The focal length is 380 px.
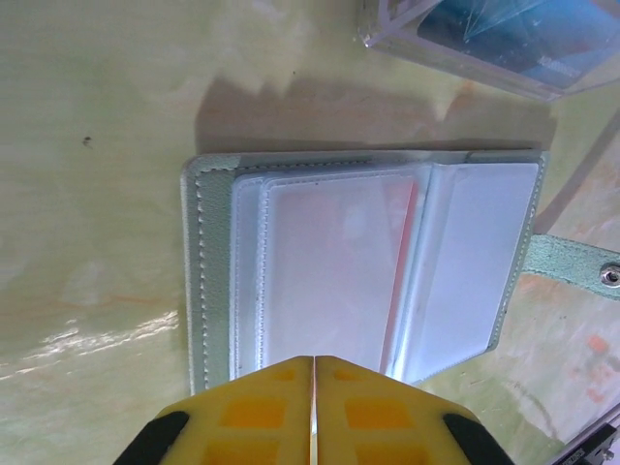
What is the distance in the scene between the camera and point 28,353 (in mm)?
87

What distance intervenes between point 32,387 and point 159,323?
31mm

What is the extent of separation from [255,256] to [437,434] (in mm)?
58

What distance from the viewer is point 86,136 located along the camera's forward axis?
79mm

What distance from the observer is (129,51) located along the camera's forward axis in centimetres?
7.8

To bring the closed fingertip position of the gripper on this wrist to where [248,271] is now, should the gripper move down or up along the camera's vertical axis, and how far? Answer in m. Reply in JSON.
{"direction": "up", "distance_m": 0.019}

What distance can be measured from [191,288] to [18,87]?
0.180ft

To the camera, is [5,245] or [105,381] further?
[105,381]

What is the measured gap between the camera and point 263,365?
0.113 meters

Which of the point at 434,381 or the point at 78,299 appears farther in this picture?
the point at 434,381

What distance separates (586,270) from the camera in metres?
0.175

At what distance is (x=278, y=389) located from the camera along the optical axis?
7.2 cm

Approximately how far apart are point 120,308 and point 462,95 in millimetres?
127

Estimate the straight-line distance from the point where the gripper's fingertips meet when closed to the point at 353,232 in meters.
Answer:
0.037

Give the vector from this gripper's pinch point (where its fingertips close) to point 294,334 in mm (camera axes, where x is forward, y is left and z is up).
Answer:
(20, 6, -1)

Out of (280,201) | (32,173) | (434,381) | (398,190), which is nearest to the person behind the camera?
(32,173)

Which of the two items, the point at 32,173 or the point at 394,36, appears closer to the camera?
the point at 32,173

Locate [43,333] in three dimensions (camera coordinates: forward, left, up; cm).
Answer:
(8.7, 6.2, -2.4)

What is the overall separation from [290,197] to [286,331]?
1.62 inches

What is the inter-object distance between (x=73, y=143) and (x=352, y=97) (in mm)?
72

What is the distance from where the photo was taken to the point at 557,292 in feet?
0.773

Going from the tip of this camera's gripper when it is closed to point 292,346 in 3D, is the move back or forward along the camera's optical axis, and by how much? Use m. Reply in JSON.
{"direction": "forward", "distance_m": 0.022}

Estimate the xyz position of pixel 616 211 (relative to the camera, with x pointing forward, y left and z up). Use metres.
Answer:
(0.241, -0.196, 0.013)

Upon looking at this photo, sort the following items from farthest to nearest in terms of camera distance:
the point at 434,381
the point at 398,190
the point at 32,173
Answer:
1. the point at 434,381
2. the point at 398,190
3. the point at 32,173

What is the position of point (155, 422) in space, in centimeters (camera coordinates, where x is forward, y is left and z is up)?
(6.1, 2.5, -3.1)

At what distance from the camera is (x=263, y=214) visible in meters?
0.095

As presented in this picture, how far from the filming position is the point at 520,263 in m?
0.185
